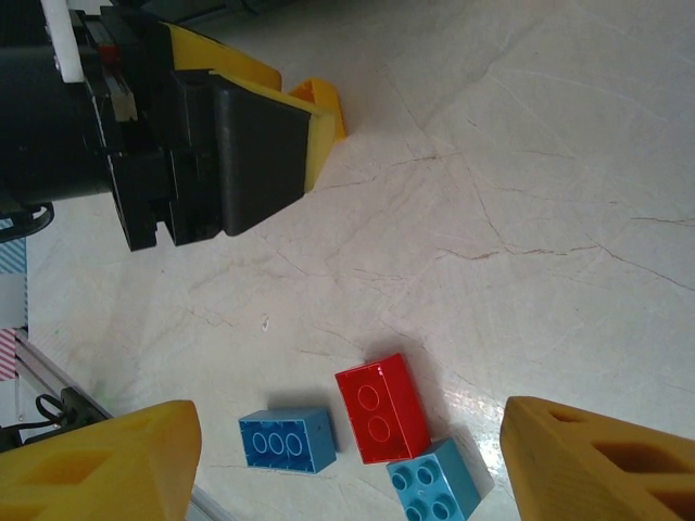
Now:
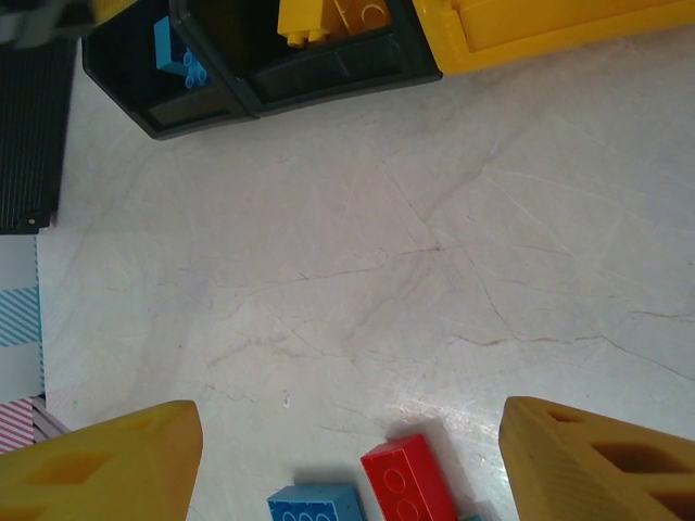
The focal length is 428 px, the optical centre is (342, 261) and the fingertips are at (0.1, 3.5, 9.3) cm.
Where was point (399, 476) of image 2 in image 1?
[373, 393]
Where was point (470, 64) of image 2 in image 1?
out of view
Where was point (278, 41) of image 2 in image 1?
out of view
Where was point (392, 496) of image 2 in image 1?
[364, 412]
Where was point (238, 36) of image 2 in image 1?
out of view
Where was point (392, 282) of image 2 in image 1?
[383, 195]
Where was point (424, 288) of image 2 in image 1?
[415, 200]
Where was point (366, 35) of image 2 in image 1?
out of view
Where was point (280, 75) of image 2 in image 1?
out of view
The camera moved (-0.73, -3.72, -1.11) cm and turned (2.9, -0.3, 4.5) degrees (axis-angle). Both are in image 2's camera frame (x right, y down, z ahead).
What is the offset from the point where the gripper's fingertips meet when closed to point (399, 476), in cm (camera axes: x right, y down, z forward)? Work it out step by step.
In image 1: (373, 393)
Lens distortion: small
Without the rotation = (373, 393) rotated by (-2.9, 0.3, -4.5) degrees = (387, 414)
Disparity in y = 414 - 476 = -62 px
Pixels from centre = 414 - 261 = 153 px
Depth = (focal length × move down - pixels from centre × move ahead) / disparity = (428 × (-3.72) - 153 × (-1.11)) / (-62) = (-1592.16 - (-169.83)) / (-62) = -1422.33 / (-62) = 22.9 cm
Right of the camera = (x - centre x) × depth / focal length = (399 - 342) × 22.9 / 428 = 3.0 cm
Down from the camera = (y - centre y) × depth / focal length = (476 - 261) × 22.9 / 428 = 11.5 cm
Offset = (right, down, depth) - fingertips = (3.0, 11.5, 22.9) - (0.1, 3.5, 9.3) = (2.9, 8.0, 13.6) cm
If I closed now, would that point be between the fingertips? no
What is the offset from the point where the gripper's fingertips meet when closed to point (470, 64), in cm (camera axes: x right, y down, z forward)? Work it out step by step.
In image 1: out of view, so can't triangulate
Depth by eye ≈ 17.1 cm
Right of the camera ≈ 5.2 cm
Down from the camera ≈ -8.0 cm
Offset = (right, down, depth) - fingertips = (5.2, -8.0, 17.1) - (0.1, 3.5, 9.3) = (5.1, -11.5, 7.8) cm
If I closed now, would that point be between the fingertips? no
